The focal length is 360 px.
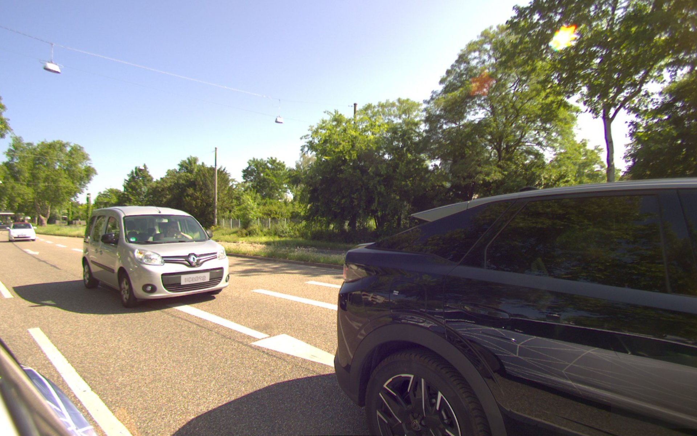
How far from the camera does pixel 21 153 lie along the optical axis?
72760 mm

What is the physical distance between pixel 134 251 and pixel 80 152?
92692 millimetres

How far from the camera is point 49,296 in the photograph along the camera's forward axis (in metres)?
7.31

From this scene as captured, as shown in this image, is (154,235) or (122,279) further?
(154,235)

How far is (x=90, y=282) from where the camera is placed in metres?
7.95

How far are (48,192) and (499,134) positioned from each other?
279ft

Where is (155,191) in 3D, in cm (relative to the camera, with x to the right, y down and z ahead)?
(-3016, -396, 5830)

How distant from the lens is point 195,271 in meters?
6.45

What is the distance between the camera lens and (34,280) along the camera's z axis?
9265 millimetres

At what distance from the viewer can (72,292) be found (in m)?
7.70

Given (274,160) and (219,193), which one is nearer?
(219,193)

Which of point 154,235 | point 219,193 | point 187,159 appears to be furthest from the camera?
point 187,159

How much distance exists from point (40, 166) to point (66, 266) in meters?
79.6

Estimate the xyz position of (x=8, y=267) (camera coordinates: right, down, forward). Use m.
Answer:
(-11.30, 1.68, 12.25)

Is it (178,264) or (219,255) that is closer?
(178,264)

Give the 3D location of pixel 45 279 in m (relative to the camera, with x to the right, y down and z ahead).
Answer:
(-7.74, 1.59, 9.44)

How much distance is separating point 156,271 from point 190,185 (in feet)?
165

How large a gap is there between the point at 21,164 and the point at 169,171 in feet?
114

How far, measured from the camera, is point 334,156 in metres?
21.4

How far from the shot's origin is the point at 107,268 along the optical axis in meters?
6.77

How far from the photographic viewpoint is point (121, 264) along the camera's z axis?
6160mm

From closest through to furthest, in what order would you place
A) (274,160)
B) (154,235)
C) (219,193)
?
(154,235) < (219,193) < (274,160)

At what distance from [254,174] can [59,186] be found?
46.2 meters
